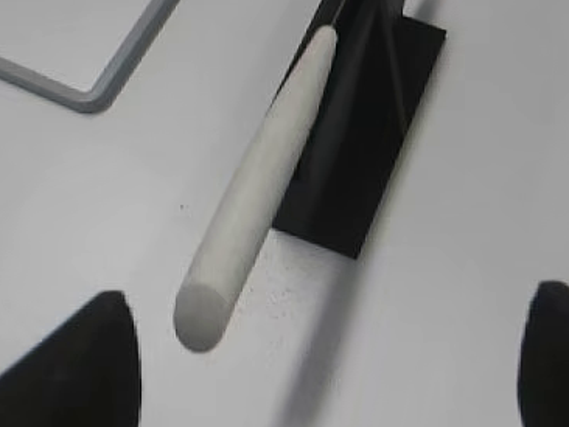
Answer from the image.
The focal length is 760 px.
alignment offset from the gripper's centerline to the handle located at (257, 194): Left 0.024 metres, then down 0.034 metres
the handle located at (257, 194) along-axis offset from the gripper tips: 0.133 metres
